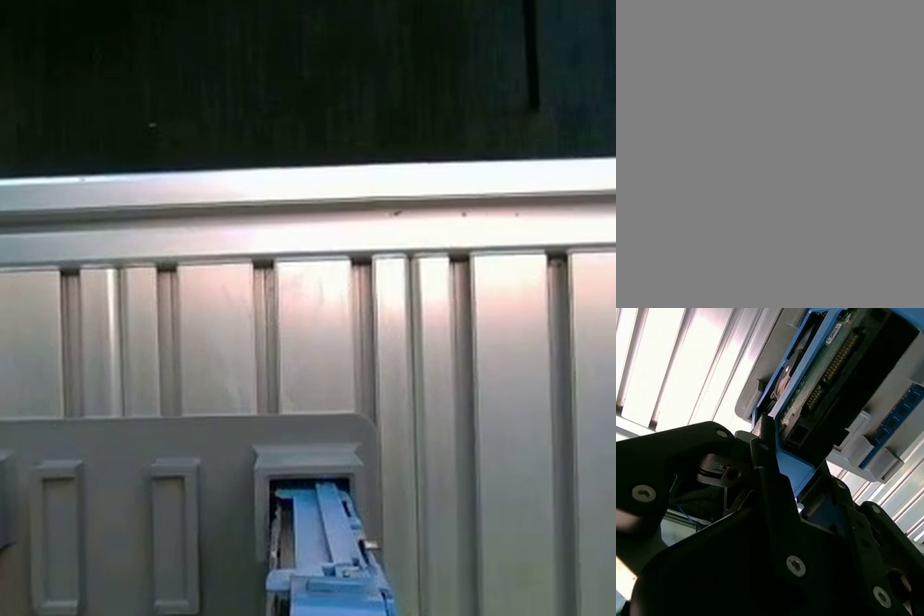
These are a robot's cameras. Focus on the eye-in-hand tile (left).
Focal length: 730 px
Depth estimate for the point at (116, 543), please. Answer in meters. From the viewpoint of this photo, the point at (116, 543) is 0.277 meters away.
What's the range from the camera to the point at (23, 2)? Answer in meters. In this image, the depth of the point at (23, 2) is roughly 1.131 meters.
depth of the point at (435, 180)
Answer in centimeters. The camera sees the point at (435, 180) at a depth of 30.0 centimeters.
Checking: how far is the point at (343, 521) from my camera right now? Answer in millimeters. The point at (343, 521) has a depth from the camera of 195 millimeters.
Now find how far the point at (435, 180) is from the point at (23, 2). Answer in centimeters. Between the point at (23, 2) and the point at (435, 180), the distance is 105.2 centimeters.
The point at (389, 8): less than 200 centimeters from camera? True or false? true
